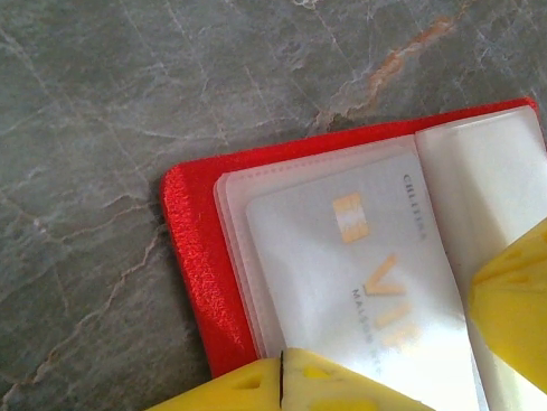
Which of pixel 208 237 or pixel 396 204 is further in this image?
pixel 396 204

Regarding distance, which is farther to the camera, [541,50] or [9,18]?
[541,50]

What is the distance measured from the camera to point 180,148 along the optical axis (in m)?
0.097

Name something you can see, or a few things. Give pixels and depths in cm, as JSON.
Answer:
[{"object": "pale grey credit card", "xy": [345, 279], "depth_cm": 10.3}, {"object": "red card holder", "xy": [190, 268], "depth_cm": 8.9}]

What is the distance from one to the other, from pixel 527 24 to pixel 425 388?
0.526ft

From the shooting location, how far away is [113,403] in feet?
0.271

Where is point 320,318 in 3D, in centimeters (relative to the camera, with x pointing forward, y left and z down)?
(9.9, -1.1, 2.6)

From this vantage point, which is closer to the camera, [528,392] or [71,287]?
[71,287]

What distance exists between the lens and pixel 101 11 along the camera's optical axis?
9.3 cm

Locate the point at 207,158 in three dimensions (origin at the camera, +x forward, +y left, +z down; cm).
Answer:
(9.5, 1.4, -1.0)

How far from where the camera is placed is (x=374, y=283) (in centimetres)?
10.7

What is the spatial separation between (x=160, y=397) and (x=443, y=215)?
87 millimetres

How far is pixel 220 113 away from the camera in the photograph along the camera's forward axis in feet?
0.339

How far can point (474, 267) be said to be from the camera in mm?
124

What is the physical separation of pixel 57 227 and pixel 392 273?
77 millimetres

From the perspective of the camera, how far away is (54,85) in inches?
3.38

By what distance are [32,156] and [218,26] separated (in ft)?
0.172

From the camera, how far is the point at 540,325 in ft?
0.316
